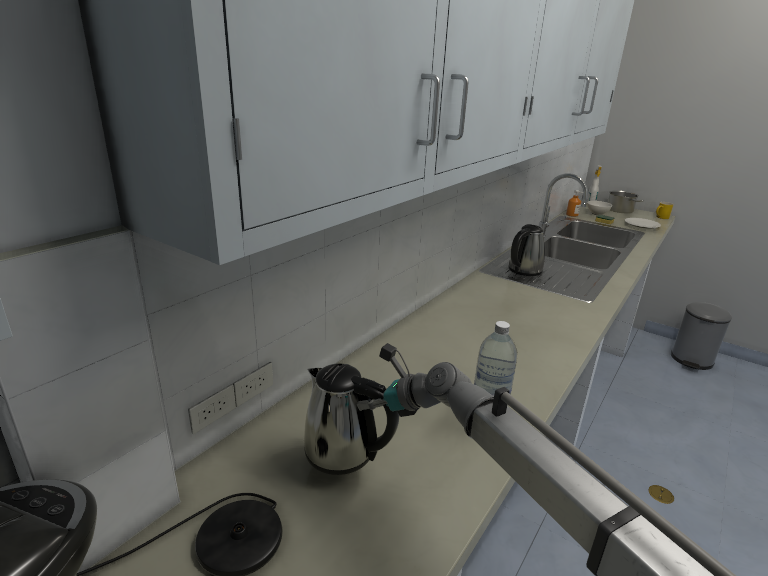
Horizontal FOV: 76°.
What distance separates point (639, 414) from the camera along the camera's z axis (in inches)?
105.60

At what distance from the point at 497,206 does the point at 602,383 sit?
1.43 metres

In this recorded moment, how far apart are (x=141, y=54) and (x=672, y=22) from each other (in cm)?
331.1

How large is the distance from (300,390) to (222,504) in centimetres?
40.3

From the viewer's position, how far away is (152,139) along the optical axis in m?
0.65

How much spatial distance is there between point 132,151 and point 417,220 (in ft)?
3.54

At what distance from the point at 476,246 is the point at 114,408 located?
1.63 m

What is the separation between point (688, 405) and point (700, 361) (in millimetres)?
468

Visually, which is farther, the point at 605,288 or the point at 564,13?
the point at 605,288

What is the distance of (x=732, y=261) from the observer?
10.195 feet

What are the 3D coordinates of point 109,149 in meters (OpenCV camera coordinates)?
(-0.408, -0.206, 0.725)

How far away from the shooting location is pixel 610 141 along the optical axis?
3.29m

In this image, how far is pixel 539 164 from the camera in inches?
100.25

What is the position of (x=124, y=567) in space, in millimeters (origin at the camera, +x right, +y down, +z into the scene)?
(-466, 502, 876)

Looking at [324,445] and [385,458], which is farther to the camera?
[385,458]

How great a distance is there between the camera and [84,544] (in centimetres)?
66.6

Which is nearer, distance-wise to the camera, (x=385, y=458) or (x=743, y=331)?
(x=385, y=458)

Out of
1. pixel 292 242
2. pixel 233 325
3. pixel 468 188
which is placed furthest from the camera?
pixel 468 188

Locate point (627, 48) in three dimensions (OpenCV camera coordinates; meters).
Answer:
(1.531, -1.506, 3.068)

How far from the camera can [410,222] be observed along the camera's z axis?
162.7 centimetres

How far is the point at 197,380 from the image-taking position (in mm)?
1066

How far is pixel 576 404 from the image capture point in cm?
218.5

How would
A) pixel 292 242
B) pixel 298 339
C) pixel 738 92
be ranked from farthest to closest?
pixel 738 92 > pixel 298 339 > pixel 292 242
